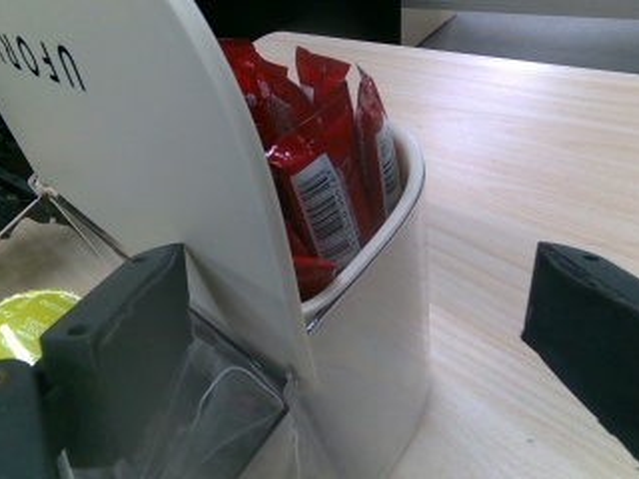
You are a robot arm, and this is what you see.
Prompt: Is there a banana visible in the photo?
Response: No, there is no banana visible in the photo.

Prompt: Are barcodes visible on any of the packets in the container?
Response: Yes, barcodes are visible on the packets.

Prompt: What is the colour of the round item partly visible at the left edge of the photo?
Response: Yellow-green

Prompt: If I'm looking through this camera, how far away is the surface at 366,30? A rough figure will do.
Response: Approximately 1279 millimeters.

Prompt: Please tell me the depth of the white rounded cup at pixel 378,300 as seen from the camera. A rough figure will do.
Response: Approximately 112 millimeters.

